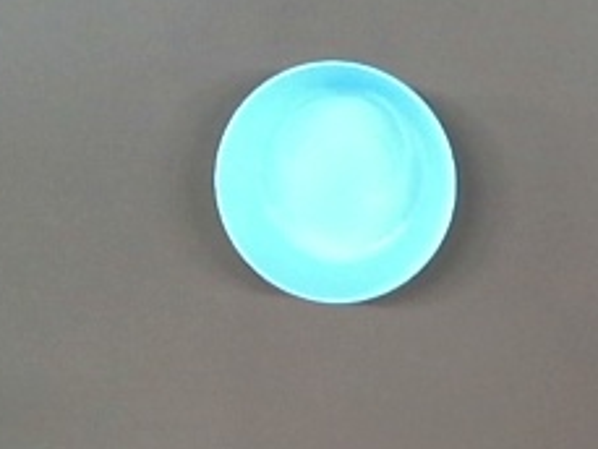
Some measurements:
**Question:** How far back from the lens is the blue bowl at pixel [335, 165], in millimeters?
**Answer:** approx. 539 millimeters

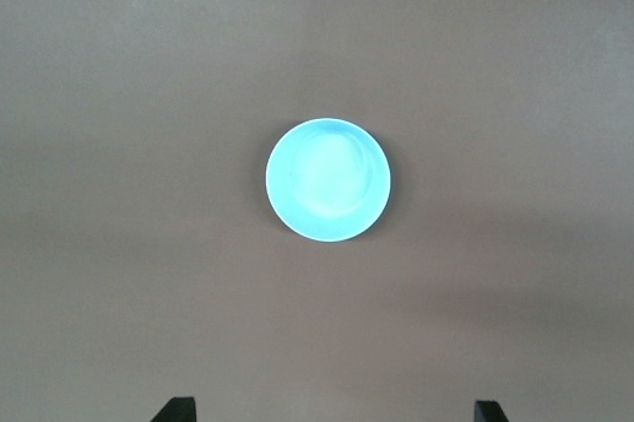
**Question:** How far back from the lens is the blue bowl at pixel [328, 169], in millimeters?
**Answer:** approx. 493 millimeters

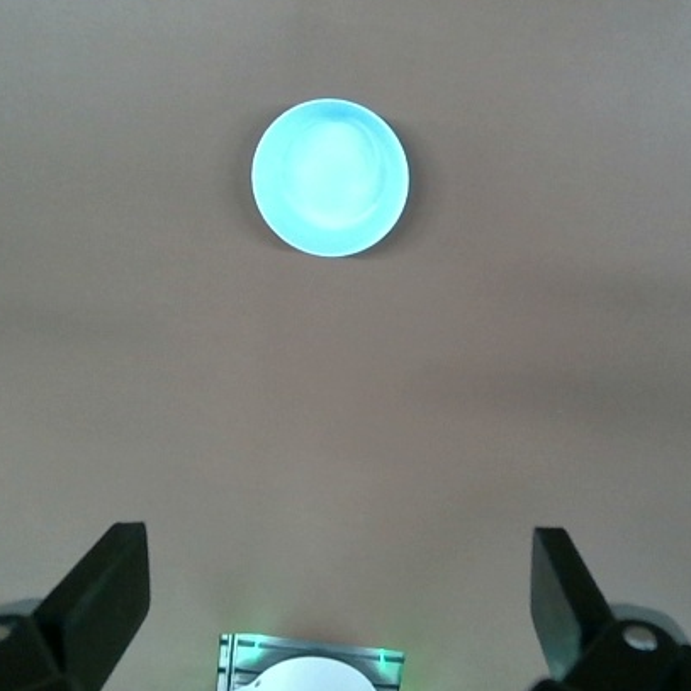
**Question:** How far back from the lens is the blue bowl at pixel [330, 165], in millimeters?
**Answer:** approx. 538 millimeters

